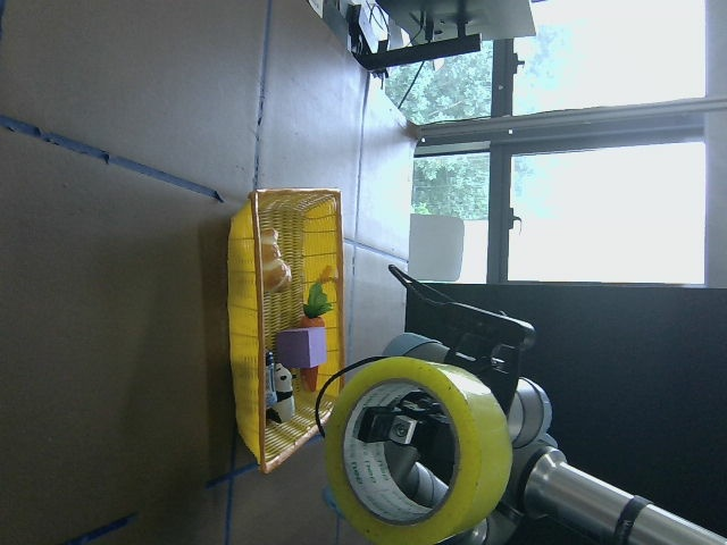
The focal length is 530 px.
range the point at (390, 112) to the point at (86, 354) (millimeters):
1051
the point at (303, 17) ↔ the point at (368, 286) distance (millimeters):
592
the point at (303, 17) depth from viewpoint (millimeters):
937
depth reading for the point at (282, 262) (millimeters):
783
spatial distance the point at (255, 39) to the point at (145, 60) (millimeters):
245
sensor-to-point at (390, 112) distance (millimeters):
1384
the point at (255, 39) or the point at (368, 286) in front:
point at (255, 39)
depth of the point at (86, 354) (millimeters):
531
